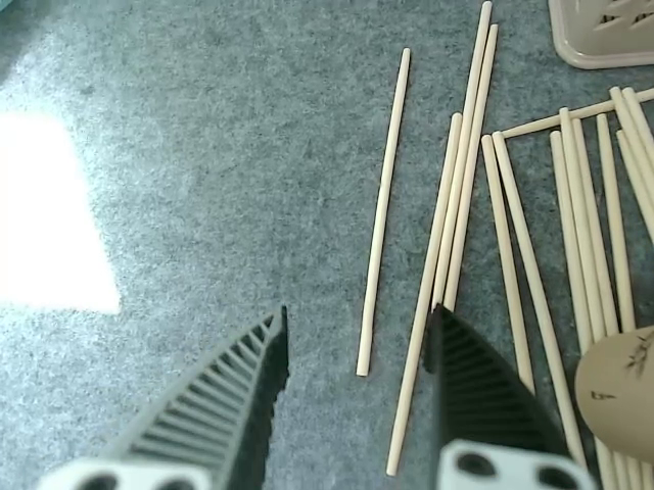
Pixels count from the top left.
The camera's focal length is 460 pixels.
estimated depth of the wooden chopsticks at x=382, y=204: 25.6 cm
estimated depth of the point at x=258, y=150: 28.1 cm
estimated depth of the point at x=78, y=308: 27.2 cm
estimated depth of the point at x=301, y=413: 23.5 cm
